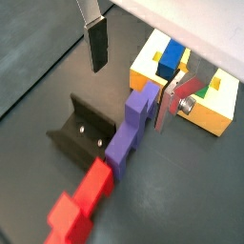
From the viewpoint of this photo, the yellow board at pixel 215,116 is 306 millimetres away.
Of the fixture at pixel 82,133 and the long red block at pixel 84,198, the one farther from the camera is the fixture.
The distance from the camera to the spot at 93,151 is 319 millimetres.
The distance between the lens and the spot at 177,145 is 329 millimetres.
The estimated depth of the spot at 232,112 from the camera is 296 millimetres.
